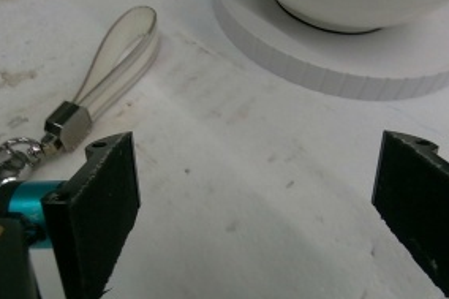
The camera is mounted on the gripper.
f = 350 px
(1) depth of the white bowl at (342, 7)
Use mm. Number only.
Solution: 156
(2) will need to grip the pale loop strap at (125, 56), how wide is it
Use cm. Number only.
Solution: 2.2
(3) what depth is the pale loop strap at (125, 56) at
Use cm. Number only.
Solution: 16.3
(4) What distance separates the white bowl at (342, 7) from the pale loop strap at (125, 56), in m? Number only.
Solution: 0.103
